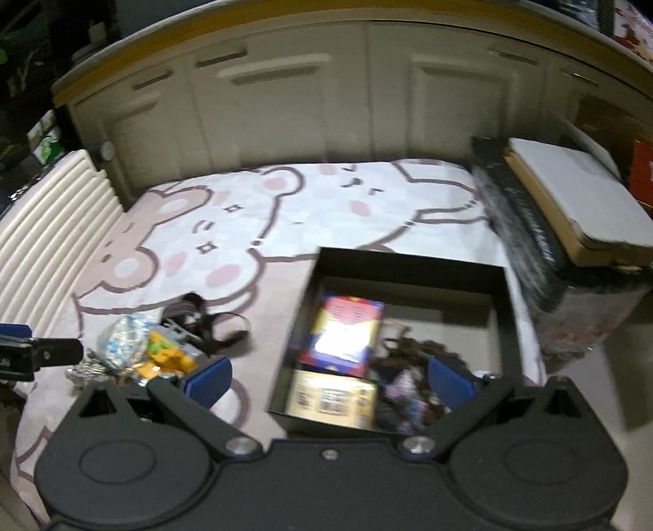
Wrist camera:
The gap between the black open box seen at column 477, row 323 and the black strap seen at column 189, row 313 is 69 mm.
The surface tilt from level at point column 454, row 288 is 82°.
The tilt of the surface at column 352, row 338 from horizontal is 3°.
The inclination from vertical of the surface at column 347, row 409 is 86°.
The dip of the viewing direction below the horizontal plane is 46°.
